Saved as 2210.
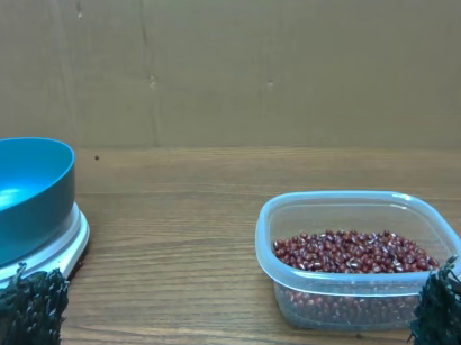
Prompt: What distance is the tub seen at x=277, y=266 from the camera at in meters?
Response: Depth: 0.261 metres.

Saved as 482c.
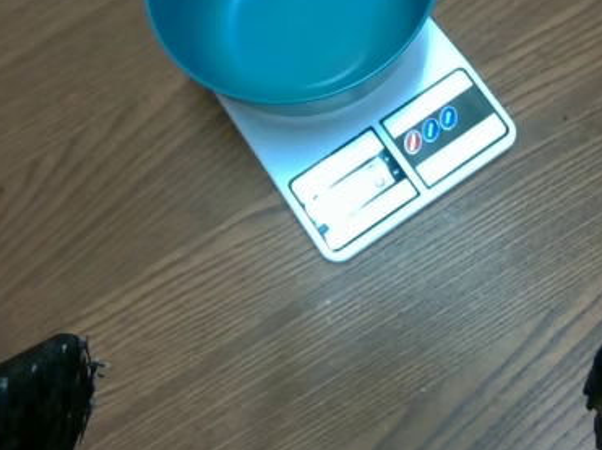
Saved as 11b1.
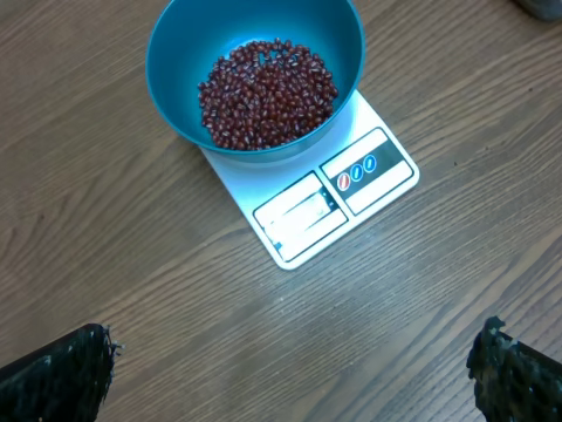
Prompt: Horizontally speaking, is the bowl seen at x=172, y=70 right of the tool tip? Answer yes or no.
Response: No

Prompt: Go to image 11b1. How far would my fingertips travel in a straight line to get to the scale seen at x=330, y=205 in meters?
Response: It's 0.251 metres.

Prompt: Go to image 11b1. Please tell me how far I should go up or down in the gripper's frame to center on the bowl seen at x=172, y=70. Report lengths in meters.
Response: Offset is 0.038 metres up.

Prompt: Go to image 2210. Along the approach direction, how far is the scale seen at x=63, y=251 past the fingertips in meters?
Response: Around 0.211 metres to go.

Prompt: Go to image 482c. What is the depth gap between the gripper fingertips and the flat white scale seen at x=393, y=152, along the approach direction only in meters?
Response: 0.250 metres or so.

